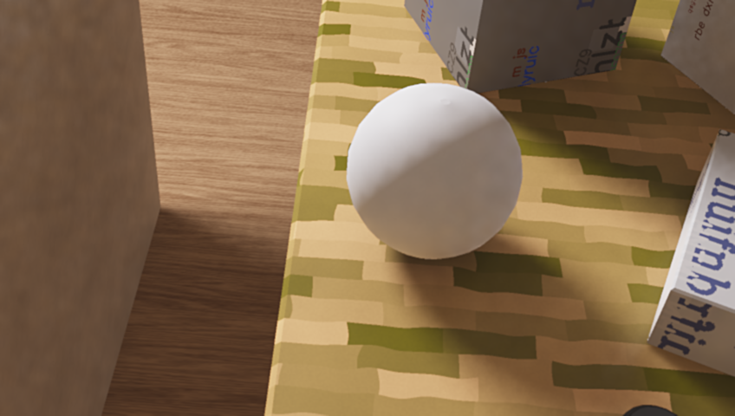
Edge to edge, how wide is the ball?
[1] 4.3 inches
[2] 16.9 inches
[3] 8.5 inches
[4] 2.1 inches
[4] 2.1 inches
